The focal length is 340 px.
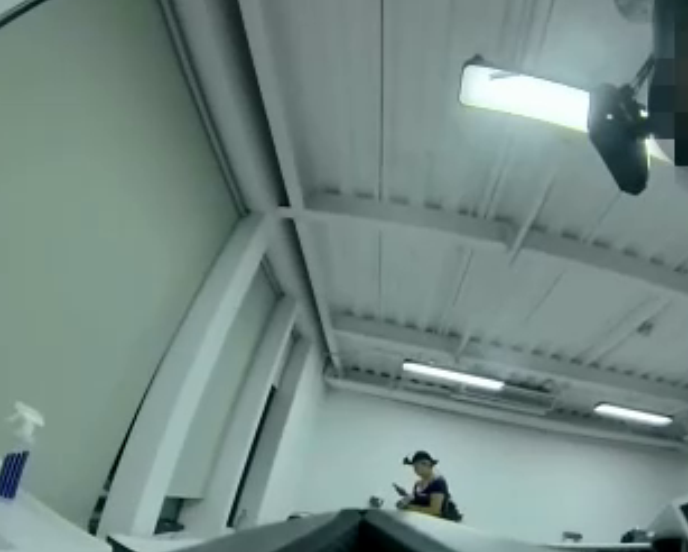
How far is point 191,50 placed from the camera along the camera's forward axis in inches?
58.40

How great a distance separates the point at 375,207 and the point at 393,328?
171.1cm

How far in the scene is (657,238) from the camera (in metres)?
1.811

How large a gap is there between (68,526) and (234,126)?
1.894 m

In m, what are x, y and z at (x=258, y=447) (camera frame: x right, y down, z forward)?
(-0.856, 1.646, 2.976)

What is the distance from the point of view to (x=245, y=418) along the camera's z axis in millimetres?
2446

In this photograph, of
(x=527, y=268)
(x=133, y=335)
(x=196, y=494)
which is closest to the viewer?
(x=133, y=335)

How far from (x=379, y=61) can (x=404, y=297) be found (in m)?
2.080

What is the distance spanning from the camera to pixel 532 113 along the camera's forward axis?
1291mm

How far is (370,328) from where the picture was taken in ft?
12.090

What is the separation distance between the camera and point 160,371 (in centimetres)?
165.7

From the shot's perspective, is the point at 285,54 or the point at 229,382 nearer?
the point at 285,54

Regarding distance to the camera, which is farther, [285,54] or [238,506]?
[238,506]

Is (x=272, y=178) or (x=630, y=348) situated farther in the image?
(x=630, y=348)

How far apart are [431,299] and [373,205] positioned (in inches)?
48.00

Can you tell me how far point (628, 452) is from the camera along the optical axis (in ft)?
11.194

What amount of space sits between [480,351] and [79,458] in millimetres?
3507

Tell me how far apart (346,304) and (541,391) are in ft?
8.675

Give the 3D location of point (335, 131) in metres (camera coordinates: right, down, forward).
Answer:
(-0.059, -0.894, 2.069)

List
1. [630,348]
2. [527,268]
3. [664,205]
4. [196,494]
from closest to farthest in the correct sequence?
[664,205], [196,494], [527,268], [630,348]

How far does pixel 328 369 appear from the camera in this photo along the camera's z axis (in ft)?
14.216

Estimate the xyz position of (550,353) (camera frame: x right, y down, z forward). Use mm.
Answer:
(2243, 779, 3232)

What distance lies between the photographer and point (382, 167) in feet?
7.192
